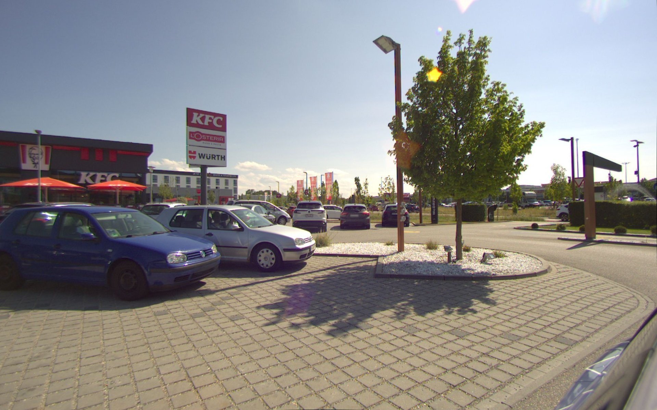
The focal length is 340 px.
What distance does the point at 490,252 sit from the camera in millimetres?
8981

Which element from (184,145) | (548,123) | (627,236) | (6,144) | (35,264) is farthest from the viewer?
(184,145)

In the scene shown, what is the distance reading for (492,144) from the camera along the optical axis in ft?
23.1

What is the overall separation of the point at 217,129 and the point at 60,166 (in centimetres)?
4176

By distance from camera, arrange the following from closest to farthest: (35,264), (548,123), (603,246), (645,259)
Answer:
(35,264) → (548,123) → (645,259) → (603,246)

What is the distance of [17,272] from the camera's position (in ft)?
18.9

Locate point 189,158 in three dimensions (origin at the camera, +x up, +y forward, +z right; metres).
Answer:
(7.89, 64.89, -25.76)

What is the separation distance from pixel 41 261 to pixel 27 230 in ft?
2.68

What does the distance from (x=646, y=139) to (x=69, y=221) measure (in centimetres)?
4254

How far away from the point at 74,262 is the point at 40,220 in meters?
1.53

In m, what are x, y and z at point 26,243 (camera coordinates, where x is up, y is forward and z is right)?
(-0.69, 5.75, -5.03)

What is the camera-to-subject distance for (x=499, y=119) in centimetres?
783

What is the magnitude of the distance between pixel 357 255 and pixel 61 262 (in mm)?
6415

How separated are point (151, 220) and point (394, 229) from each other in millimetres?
13848

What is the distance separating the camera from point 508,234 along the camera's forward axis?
15271 millimetres

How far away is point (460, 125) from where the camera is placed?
808 centimetres

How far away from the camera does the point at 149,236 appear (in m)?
5.74

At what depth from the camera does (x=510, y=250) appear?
9612 millimetres

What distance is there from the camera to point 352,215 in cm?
1954

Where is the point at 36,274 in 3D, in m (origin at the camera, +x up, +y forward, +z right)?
(-1.18, 5.69, -4.83)

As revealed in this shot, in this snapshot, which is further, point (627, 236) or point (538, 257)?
point (627, 236)

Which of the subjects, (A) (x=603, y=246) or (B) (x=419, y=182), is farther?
(A) (x=603, y=246)

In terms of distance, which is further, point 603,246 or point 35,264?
point 603,246
